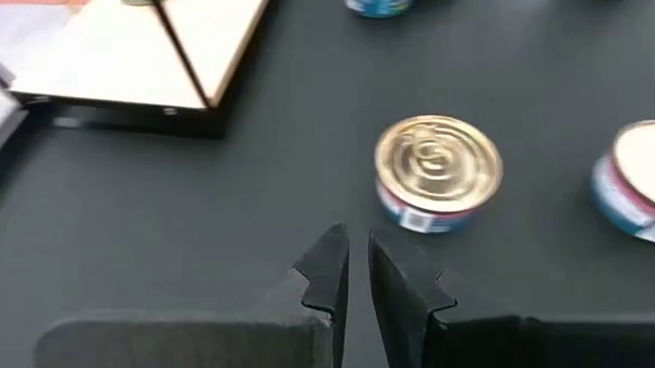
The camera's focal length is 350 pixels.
Find the depth of point [440, 150]. [cm]
25.9 centimetres

closer one? point [105, 257] / point [289, 13]
Point [105, 257]

Is point [225, 283] more in the foreground than point [607, 102]?
Yes

Next: point [374, 46] or point [288, 201], which is closer to the camera?
Point [288, 201]

From point [289, 13], how far is point [288, 201] in cm?
27.3 centimetres

